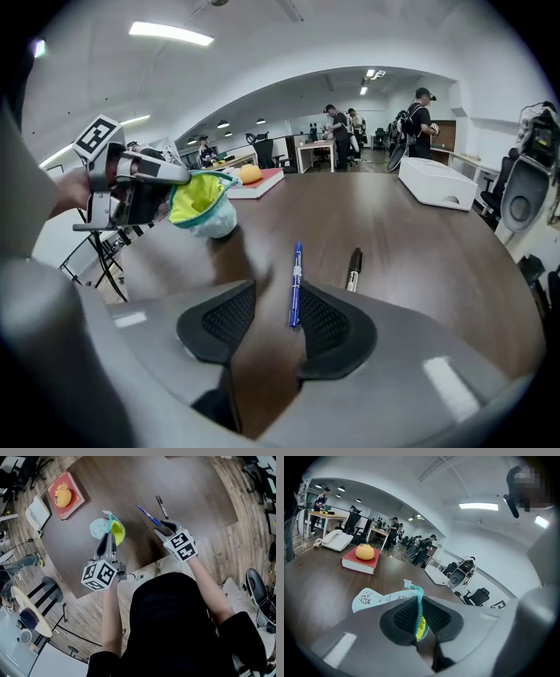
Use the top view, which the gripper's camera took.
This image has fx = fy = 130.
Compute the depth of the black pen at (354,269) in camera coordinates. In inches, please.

6.7 in

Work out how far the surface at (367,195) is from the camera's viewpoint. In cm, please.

35.9 cm

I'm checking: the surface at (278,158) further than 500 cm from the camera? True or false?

false

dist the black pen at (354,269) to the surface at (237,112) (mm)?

5706 mm

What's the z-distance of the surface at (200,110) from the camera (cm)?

282.1 cm

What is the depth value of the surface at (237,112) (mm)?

3931 mm

